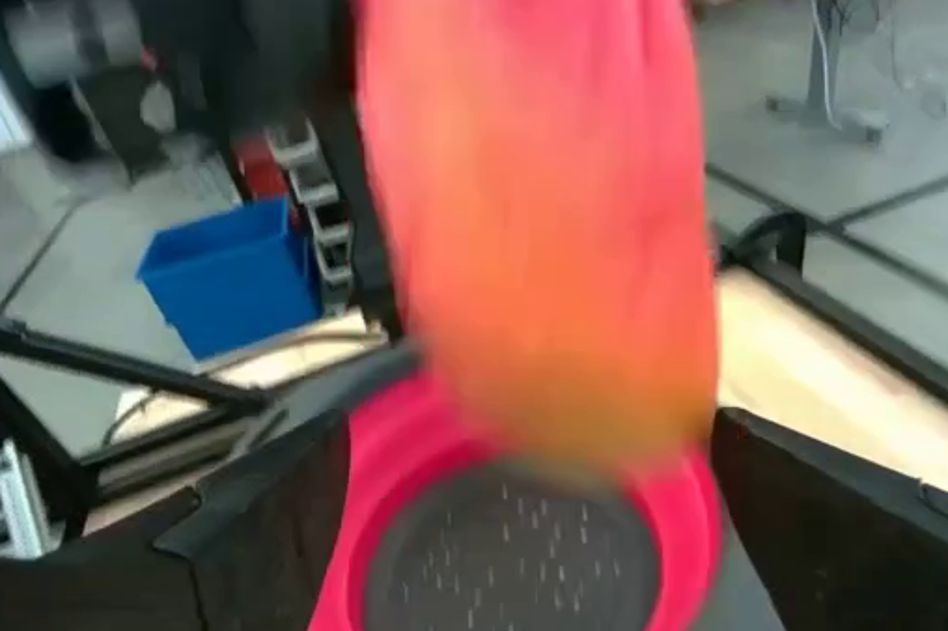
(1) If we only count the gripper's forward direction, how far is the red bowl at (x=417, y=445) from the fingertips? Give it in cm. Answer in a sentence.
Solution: The approach-axis offset between the TCP and the red bowl at (x=417, y=445) is 17.2 cm.
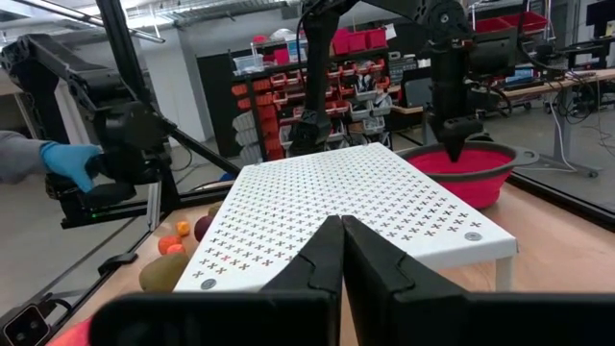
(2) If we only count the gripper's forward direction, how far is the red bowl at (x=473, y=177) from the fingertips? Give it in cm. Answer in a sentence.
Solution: The approach-axis offset between the TCP and the red bowl at (x=473, y=177) is 33.6 cm.
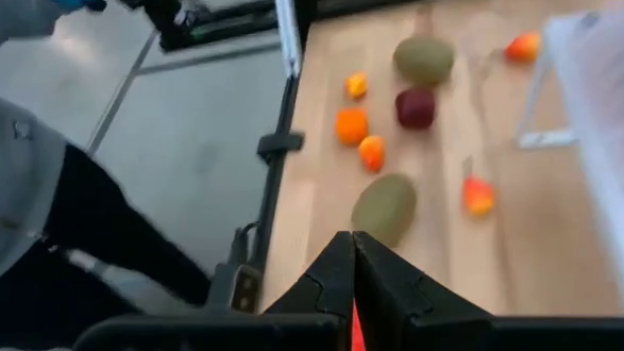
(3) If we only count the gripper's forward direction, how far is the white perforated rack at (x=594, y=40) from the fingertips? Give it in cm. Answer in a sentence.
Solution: The approach-axis offset between the TCP and the white perforated rack at (x=594, y=40) is 13.1 cm.
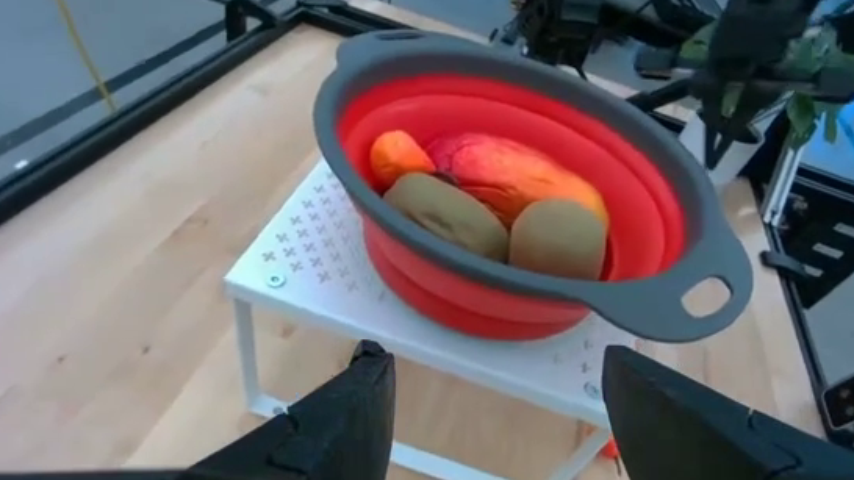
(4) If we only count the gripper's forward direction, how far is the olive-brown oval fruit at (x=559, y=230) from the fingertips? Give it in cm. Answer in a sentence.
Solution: The approach-axis offset between the TCP and the olive-brown oval fruit at (x=559, y=230) is 13.0 cm.
